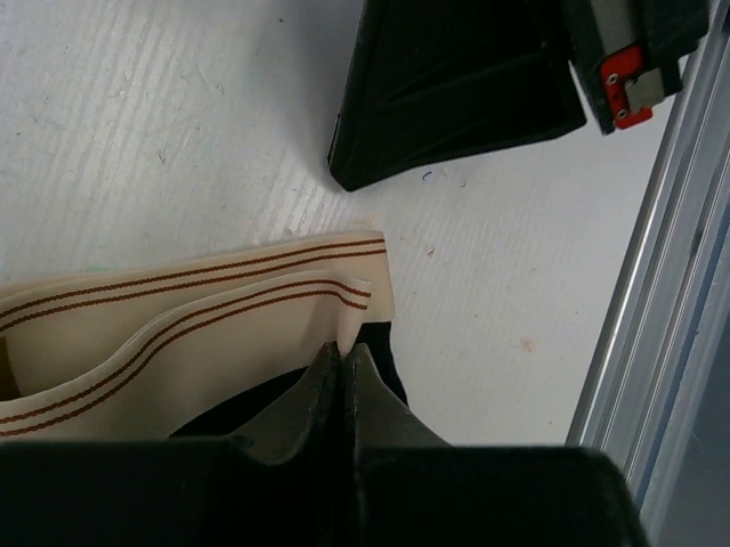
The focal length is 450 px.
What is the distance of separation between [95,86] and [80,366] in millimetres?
83

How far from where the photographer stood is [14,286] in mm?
124

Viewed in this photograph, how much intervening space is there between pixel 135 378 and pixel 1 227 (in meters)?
0.057

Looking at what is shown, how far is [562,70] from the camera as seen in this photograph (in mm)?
99

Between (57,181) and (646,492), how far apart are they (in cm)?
32.4

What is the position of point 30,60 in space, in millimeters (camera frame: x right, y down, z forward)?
(-96, -61, 123)

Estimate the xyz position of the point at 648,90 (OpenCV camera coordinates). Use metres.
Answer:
(0.058, -0.039, 0.092)

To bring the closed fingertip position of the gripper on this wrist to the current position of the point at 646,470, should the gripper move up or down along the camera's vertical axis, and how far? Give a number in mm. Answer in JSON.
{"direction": "down", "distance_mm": 88}

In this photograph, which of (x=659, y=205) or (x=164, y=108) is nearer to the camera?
(x=164, y=108)

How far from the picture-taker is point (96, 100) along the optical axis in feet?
0.429

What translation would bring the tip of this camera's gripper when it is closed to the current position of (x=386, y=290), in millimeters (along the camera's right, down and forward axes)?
(13, -19, 27)

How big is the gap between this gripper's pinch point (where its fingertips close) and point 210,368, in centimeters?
4.7

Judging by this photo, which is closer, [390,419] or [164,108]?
[390,419]

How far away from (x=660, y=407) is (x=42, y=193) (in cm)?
31.0

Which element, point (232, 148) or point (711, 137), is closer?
point (232, 148)

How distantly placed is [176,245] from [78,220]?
0.092ft

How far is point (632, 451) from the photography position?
0.250 m

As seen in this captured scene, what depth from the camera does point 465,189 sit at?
188 mm

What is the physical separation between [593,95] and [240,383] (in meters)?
0.134

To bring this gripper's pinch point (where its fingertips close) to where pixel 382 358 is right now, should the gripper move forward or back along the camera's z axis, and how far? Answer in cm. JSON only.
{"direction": "forward", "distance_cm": 2.9}

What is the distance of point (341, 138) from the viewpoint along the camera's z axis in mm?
137

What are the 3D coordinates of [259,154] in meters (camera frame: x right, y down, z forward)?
(-0.039, -0.042, 0.152)

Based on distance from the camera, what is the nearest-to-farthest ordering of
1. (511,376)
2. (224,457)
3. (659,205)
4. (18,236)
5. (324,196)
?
(224,457) → (18,236) → (324,196) → (511,376) → (659,205)

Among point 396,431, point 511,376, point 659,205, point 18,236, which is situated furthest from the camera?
point 659,205

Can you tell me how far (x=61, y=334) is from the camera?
0.420 ft

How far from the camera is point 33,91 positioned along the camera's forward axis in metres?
0.125

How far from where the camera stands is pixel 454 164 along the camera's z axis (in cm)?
18.4
